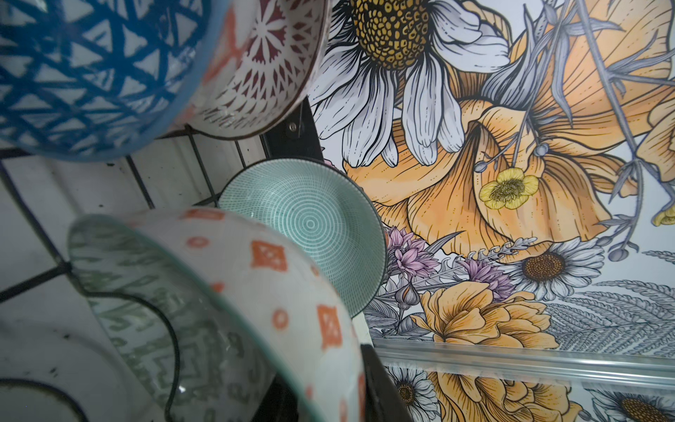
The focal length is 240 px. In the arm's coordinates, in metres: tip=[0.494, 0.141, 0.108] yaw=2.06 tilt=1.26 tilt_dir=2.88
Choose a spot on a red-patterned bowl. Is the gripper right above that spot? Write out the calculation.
Red-patterned bowl: pixel (263, 62)
Where the gripper would land: (203, 346)
Error right in the picture ≈ -0.008 m (as if seen from straight overhead; perspective puts the point's pixel right of the landing spot)
Error up in the picture ≈ 0.156 m
Picture right, in the arm's axes = (cos(yaw), sin(yaw)) = (cos(2.06), sin(2.06)) = (-0.470, 0.883)
Picture up, in the arm's axes = (-sin(yaw), cos(yaw)) = (-0.883, -0.470)
Move = error right * picture right + error up * picture up = -0.008 * (-0.470, 0.883) + 0.156 * (-0.883, -0.470) = (-0.134, -0.080) m
Goal = tip + move = (0.494, 0.141) + (-0.134, -0.080) = (0.360, 0.061) m
Distance to move = sqrt((-0.134)^2 + (-0.080)^2) = 0.156 m
Lined up (within 0.02 m)? 0.156 >= 0.02, so no
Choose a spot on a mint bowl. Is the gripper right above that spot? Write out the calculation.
Mint bowl: pixel (310, 226)
Where the gripper would land: (203, 346)
Error right in the picture ≈ 0.049 m
Error up in the picture ≈ 0.069 m
Picture right, in the arm's axes = (cos(yaw), sin(yaw)) = (cos(2.06), sin(2.06)) = (-0.470, 0.883)
Picture up, in the arm's axes = (-sin(yaw), cos(yaw)) = (-0.883, -0.470)
Move = error right * picture right + error up * picture up = 0.049 * (-0.470, 0.883) + 0.069 * (-0.883, -0.470) = (-0.084, 0.011) m
Goal = tip + move = (0.494, 0.141) + (-0.084, 0.011) = (0.410, 0.152) m
Distance to move = sqrt((-0.084)^2 + 0.011^2) = 0.085 m
Lined up (within 0.02 m)? 0.085 >= 0.02, so no
